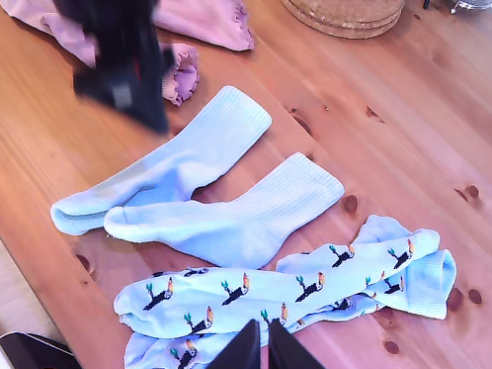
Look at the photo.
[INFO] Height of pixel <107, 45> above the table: 7 inches
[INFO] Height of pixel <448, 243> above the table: 0 inches
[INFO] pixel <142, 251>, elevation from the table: 0 inches
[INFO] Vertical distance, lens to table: 15 inches
